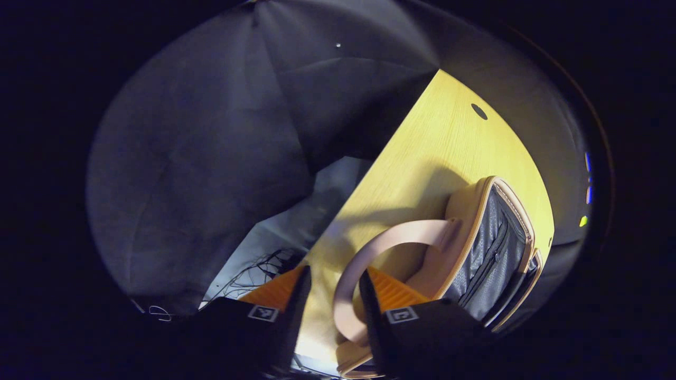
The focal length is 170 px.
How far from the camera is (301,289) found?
0.092 meters

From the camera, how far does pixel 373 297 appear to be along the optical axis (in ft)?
0.249

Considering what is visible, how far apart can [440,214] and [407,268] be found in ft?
0.255

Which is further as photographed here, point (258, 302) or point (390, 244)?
point (390, 244)

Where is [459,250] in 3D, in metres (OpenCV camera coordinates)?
(0.089, 0.047, 0.093)

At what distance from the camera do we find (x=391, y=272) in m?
0.139

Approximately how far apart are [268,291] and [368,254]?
75mm

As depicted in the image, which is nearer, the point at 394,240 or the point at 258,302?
the point at 258,302

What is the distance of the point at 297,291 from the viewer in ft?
0.289

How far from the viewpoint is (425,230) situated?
0.113m

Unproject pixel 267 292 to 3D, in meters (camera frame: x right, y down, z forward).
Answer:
(-0.043, 0.070, 0.082)

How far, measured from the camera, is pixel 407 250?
13.9 centimetres

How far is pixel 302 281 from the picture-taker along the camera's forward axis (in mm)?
104

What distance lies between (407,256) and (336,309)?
84 millimetres

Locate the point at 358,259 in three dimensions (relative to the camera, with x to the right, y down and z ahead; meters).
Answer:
(0.015, 0.054, 0.112)

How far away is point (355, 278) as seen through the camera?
10.8 centimetres

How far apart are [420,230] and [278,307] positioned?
0.366ft

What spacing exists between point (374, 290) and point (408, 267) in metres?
0.074

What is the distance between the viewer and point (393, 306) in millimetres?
63

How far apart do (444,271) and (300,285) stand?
103mm
